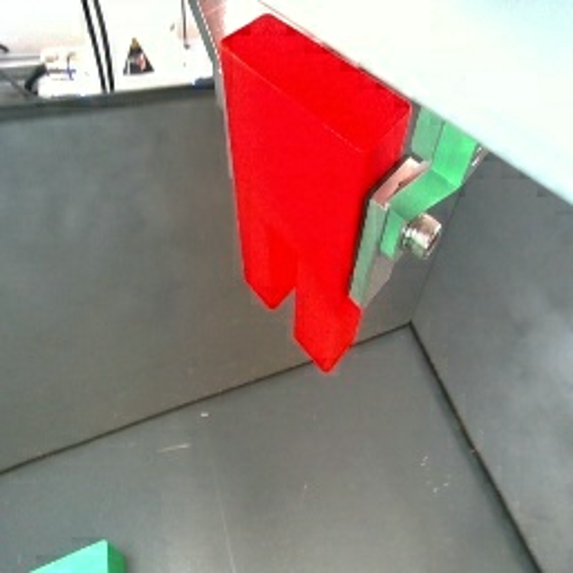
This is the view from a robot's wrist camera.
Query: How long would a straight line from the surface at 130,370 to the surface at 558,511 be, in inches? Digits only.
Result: 15.3
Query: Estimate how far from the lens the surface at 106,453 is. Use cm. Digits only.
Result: 31.7
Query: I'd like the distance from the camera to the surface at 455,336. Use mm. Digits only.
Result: 381
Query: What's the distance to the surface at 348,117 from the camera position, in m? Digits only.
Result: 0.104
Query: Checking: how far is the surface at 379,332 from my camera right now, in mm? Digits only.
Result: 404
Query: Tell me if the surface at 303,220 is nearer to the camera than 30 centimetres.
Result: Yep
